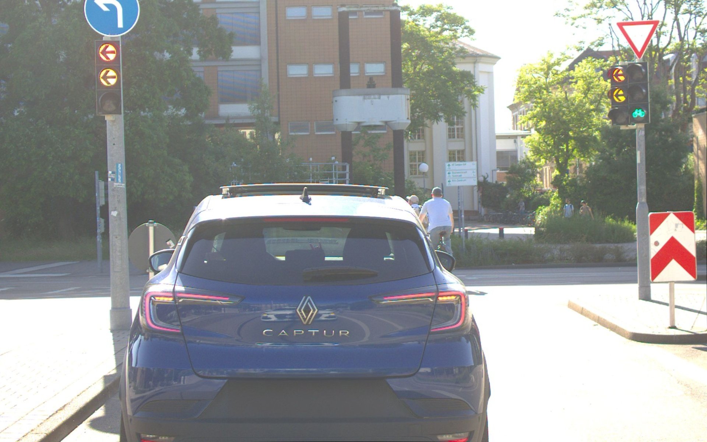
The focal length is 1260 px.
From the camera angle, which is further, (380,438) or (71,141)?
(71,141)

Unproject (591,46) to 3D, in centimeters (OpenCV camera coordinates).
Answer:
(1324, -929, 6938)

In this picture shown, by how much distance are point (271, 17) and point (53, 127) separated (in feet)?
99.4

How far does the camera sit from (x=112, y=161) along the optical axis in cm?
5290

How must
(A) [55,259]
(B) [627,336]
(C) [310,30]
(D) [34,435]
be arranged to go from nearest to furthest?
(D) [34,435]
(B) [627,336]
(A) [55,259]
(C) [310,30]

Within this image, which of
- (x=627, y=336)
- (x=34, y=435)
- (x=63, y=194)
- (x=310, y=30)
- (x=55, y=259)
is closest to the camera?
(x=34, y=435)

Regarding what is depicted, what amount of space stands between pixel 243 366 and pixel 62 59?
4645 cm

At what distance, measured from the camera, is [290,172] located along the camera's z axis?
4102 centimetres

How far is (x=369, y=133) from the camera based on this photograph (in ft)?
221

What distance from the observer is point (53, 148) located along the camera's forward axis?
2003 inches

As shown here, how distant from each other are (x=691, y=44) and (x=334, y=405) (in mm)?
66606

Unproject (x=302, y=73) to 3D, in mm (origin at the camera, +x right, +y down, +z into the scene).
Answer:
(-3055, -8973, 79569)

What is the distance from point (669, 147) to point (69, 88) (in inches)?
1036

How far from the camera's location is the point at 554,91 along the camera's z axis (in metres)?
78.9

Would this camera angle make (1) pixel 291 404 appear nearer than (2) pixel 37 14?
Yes

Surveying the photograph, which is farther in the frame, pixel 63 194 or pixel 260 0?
pixel 260 0

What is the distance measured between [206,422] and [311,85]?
74431 mm

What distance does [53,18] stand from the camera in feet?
164

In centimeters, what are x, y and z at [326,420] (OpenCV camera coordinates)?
(-11, 91, 567)

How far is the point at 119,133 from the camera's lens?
52.6 m

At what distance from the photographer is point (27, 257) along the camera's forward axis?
5102cm

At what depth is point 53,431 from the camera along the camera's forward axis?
7.86m

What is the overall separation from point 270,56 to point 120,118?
27.0 meters
